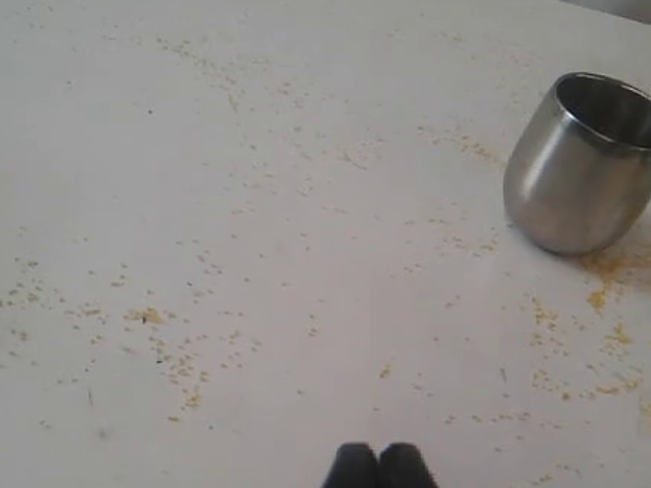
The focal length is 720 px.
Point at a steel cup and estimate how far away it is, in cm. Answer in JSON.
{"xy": [589, 162], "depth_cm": 33.6}
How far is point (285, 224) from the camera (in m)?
0.344
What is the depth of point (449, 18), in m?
0.570
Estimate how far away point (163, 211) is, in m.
0.329
